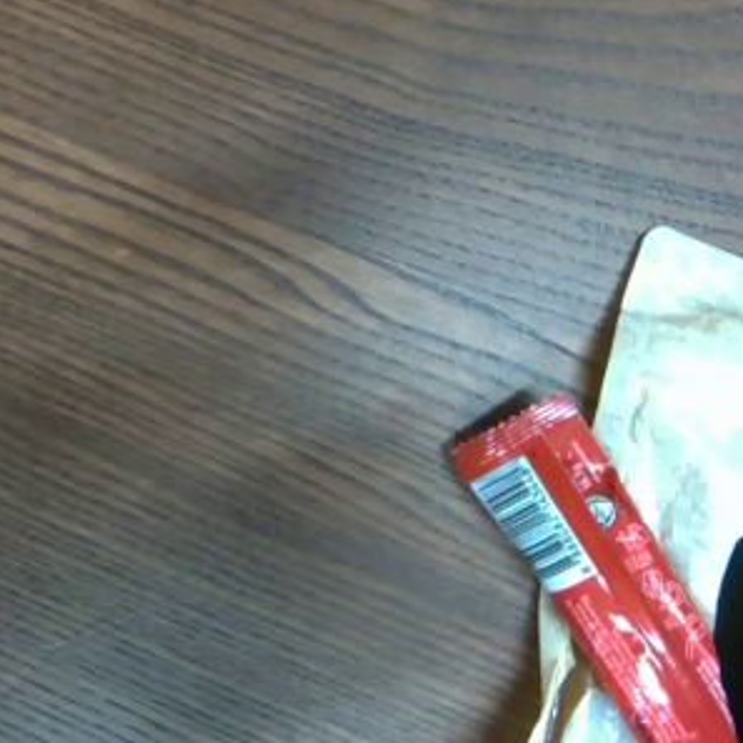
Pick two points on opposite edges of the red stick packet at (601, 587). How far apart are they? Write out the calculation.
Physical size ≈ 2.8 cm
Edges: (561, 612), (658, 554)
Apparent size = √((658 - 561)² + (612 - 554)²) = 113 px
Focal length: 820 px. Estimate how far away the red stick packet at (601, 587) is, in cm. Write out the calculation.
Depth = focal length · physical size / apparent size = 820 · 2.8 / 113 = 20.3 cm
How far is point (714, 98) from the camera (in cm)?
22.4
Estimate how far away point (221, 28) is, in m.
0.229
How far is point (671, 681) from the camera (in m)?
0.193
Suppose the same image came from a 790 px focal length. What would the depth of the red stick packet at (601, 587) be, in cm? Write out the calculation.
Depth = focal length · physical size / apparent size = 790 · 2.8 / 113 = 19.6 cm
